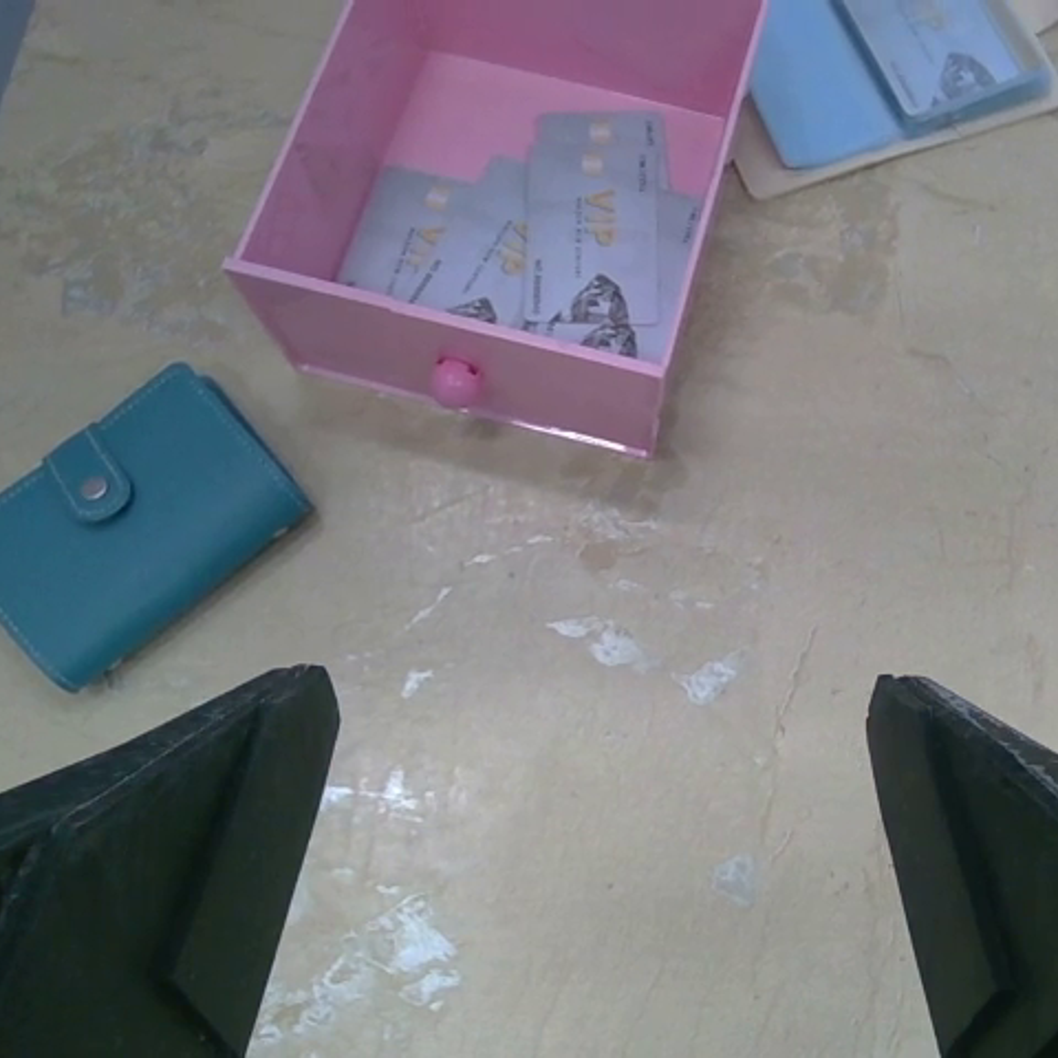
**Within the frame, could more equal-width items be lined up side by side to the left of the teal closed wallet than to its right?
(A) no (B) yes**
A

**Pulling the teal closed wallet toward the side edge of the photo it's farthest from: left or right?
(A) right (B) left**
A

